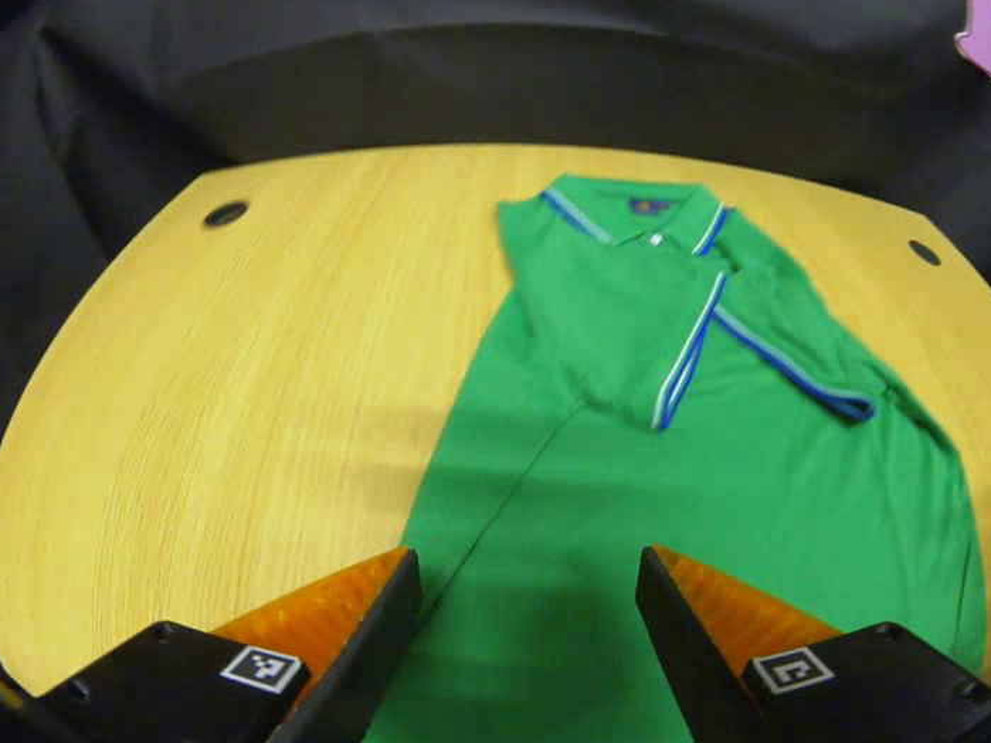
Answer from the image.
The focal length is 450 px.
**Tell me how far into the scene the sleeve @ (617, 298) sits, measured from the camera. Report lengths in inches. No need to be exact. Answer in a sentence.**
Along the camera's viewing axis, the sleeve @ (617, 298) is 12 in out.

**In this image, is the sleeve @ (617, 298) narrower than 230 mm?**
Yes.

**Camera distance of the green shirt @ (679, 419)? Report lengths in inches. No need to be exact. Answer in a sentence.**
Seen from the camera, the green shirt @ (679, 419) lies at a depth of 9 in.

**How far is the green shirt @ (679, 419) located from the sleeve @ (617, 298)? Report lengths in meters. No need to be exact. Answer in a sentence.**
The real-world distance between the green shirt @ (679, 419) and the sleeve @ (617, 298) is approximately 0.11 m.

